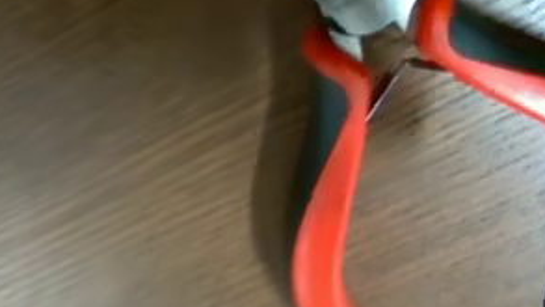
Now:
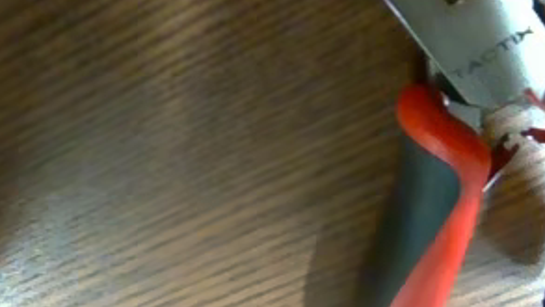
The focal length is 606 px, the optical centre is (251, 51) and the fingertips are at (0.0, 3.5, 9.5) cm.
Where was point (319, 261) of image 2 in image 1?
[259, 179]
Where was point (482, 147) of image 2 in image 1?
[363, 67]
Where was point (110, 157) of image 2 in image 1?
[88, 96]
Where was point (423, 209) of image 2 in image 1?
[326, 124]
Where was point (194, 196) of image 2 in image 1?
[151, 126]
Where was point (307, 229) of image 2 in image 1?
[247, 151]
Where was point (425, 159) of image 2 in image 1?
[320, 81]
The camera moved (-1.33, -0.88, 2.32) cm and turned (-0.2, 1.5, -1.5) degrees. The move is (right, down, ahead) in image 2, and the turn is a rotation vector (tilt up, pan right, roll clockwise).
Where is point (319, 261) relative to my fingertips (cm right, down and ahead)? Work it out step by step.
Same point in image 1: (259, 179)
Lens distortion: small
Corrected for the turn = (259, 179) rotated by (0.2, -1.5, 1.5) degrees = (240, 177)
Disparity in y = 177 - 261 = -84 px
Pixels from centre = 177 - 51 = 126 px
Depth = (focal length * move down - pixels from centre * move ahead) / disparity = (606 * (-0.88) - 126 * 2.32) / (-84) = (-533.28 - 292.32) / (-84) = -825.6 / (-84) = 9.8 cm
Right of the camera = (x - centre x) * depth / focal length = (319 - 251) * 9.8 / 606 = 1.1 cm
Down from the camera = (y - centre y) * depth / focal length = (261 - 51) * 9.8 / 606 = 3.4 cm
From the fingertips = (right, down, depth) - fingertips = (1.1, 3.4, 9.8) - (0.0, 3.5, 9.5) = (1.1, -0.1, 0.3) cm
Would closing now pinch that exact spot? yes
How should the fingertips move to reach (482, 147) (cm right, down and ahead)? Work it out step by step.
Same point in image 1: (363, 67)
Lens distortion: small
Corrected for the turn = (363, 67) rotated by (0.2, -1.5, 1.5) degrees = (346, 68)
Disparity in x = 346 - 482 = -136 px
Pixels from centre = 346 - 251 = 95 px
Depth = (focal length * move right - pixels from centre * move ahead) / disparity = (606 * (-1.33) - 95 * 2.32) / (-136) = (-805.98 - 220.4) / (-136) = -1026.38 / (-136) = 7.5 cm
Right of the camera = (x - centre x) * depth / focal length = (482 - 251) * 7.5 / 606 = 2.9 cm
Down from the camera = (y - centre y) * depth / focal length = (147 - 51) * 7.5 / 606 = 1.2 cm
From the fingertips = (right, down, depth) - fingertips = (2.9, 1.2, 7.5) - (0.0, 3.5, 9.5) = (2.9, -2.3, -2.0) cm
Would closing now pinch that exact spot? no
